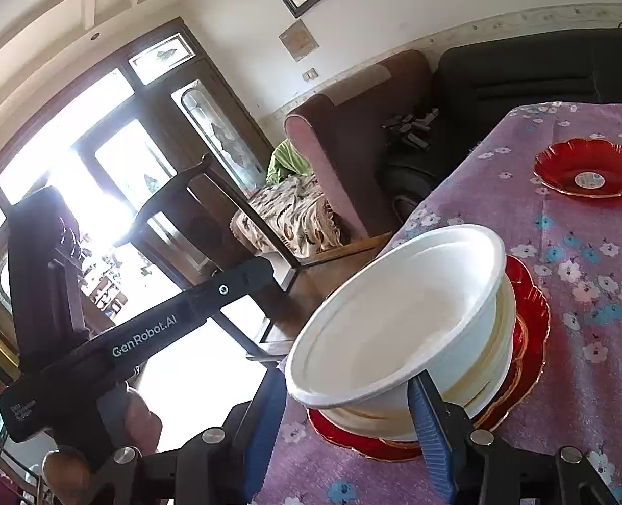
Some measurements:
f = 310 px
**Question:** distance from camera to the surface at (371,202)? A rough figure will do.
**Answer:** roughly 144 cm

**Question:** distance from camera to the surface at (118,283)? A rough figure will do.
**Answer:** roughly 344 cm

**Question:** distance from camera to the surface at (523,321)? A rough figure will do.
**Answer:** roughly 18 cm

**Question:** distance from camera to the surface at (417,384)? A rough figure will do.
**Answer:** roughly 10 cm

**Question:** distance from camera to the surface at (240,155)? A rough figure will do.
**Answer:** roughly 315 cm

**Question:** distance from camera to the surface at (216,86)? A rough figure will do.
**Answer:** roughly 288 cm

